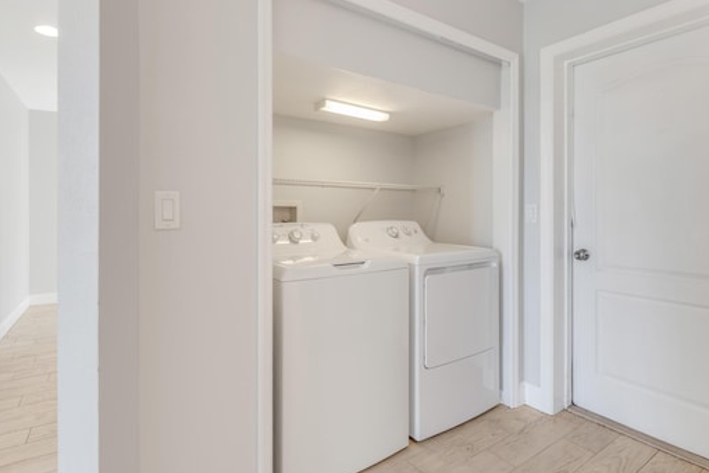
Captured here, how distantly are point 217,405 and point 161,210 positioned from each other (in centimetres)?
69

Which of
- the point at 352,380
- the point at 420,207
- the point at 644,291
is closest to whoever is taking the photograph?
the point at 352,380

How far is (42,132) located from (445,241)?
517 centimetres

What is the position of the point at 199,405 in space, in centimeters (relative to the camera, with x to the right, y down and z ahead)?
(-52, 56, 121)

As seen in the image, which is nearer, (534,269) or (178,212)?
(178,212)

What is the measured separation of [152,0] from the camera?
1054 millimetres

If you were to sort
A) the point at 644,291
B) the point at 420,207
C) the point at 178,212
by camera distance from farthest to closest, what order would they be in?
the point at 420,207 > the point at 644,291 > the point at 178,212

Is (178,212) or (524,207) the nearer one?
(178,212)

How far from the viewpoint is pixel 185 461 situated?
1193 mm

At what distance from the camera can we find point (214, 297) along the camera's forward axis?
122 centimetres

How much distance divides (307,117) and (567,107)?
1540mm

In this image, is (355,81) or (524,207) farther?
(524,207)

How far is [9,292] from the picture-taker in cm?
356

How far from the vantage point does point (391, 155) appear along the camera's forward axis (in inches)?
110

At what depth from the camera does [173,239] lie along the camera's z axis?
1.14 metres

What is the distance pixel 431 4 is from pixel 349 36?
548 mm

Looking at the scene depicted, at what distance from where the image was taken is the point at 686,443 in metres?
1.90

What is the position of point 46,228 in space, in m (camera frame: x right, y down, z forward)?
(-4.06, -0.10, 4.49)

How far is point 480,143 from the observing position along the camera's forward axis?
8.09ft

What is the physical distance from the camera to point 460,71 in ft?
6.63

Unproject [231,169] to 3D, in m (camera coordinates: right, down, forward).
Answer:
(-0.44, -0.24, 1.24)

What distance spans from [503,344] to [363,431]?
1.09m

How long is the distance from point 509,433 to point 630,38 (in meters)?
2.11
